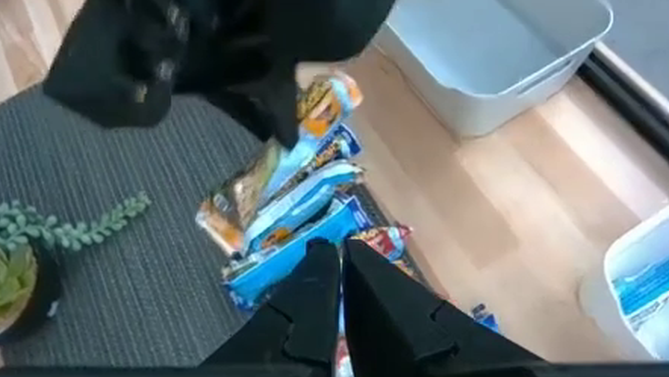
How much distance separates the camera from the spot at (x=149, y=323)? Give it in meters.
0.414
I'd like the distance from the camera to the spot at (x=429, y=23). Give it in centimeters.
50.1
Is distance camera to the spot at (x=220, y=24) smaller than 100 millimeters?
No
